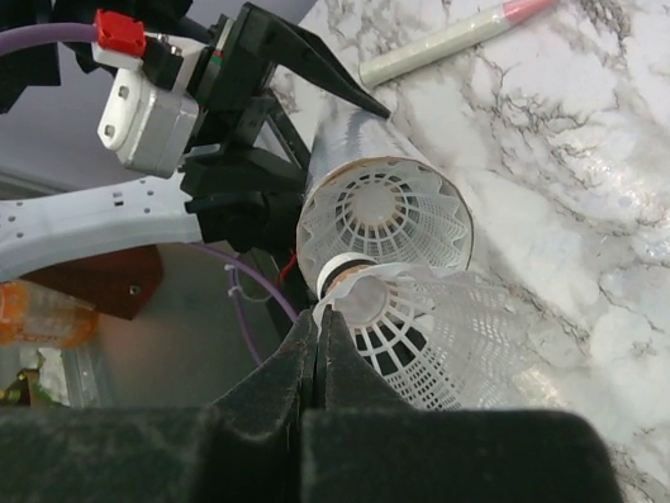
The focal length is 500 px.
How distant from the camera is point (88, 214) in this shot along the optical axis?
17.84 inches

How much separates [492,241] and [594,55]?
18.0cm

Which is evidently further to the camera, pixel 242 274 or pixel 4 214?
pixel 242 274

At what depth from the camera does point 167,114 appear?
22.5 centimetres

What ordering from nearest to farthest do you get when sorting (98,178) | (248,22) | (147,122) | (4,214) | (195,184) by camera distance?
(147,122) → (248,22) → (195,184) → (4,214) → (98,178)

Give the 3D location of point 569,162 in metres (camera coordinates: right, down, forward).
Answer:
(0.197, -0.075, 0.413)

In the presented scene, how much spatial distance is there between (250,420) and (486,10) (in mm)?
493

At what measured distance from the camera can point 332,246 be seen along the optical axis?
211 mm

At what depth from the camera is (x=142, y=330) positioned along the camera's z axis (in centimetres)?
75.3

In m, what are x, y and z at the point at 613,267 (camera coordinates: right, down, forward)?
(0.215, 0.013, 0.376)

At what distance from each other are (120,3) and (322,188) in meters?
0.198

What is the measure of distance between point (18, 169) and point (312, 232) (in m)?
0.673

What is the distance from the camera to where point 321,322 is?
0.132 meters

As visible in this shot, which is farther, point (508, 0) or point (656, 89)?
point (508, 0)

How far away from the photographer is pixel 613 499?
0.030 meters

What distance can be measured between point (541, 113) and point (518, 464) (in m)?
0.460

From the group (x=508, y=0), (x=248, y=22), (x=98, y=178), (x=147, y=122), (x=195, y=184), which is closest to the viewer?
(x=147, y=122)

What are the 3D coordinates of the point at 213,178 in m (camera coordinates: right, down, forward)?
(-0.073, -0.044, 0.298)

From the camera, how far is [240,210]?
48.6cm

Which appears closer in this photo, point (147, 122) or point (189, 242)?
point (147, 122)

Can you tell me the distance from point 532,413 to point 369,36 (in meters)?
0.614

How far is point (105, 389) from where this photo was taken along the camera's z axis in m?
0.784

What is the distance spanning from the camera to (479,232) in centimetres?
45.2
